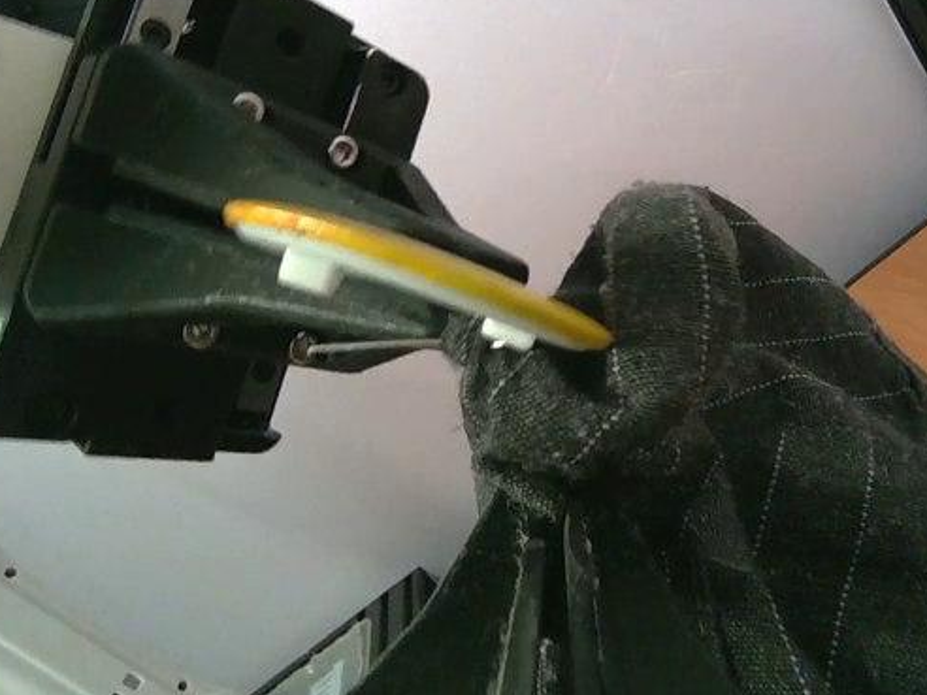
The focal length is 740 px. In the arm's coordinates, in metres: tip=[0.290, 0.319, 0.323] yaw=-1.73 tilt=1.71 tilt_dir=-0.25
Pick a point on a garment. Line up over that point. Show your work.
Garment: pixel (850, 541)
Going straight down, the gripper lands at: (557, 505)
Error right in the image ≈ 0.029 m
Error up in the image ≈ 0.005 m, ignoring height (the point only appears below the landing spot because of the viewpoint)
Image right, in the arm's axes = (cos(yaw), sin(yaw)) = (cos(-1.73), sin(-1.73)) = (-0.159, -0.987)
Image up, in the arm's axes = (-sin(yaw), cos(yaw)) = (0.987, -0.159)
Move = error right * image right + error up * image up = 0.029 * (-0.159, -0.987) + 0.005 * (0.987, -0.159) = (0.000, -0.029) m
Target = tip + move = (0.290, 0.319) + (0.000, -0.029) = (0.290, 0.290) m
Length of the move = sqrt(0.000^2 + (-0.029)^2) = 0.029 m
Lined up before the move (within 0.02 m)? 0.029 >= 0.02, so no
